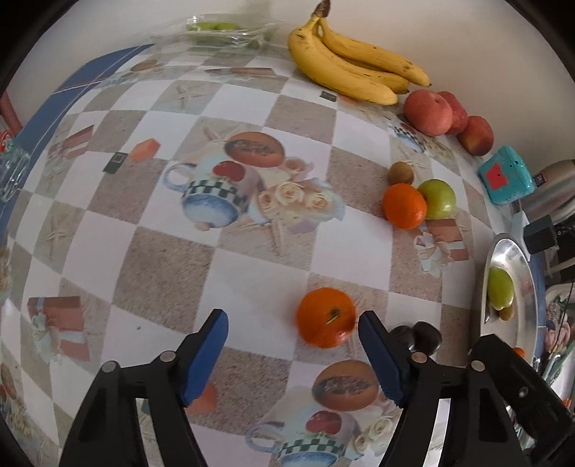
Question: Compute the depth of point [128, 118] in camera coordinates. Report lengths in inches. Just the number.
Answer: 6.1

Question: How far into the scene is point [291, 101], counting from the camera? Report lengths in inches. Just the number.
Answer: 7.8

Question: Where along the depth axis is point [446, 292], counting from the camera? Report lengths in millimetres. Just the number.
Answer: 171

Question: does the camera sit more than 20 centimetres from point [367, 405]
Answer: no

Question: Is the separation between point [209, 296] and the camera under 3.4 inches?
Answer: no

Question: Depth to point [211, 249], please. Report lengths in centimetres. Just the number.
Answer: 14.1

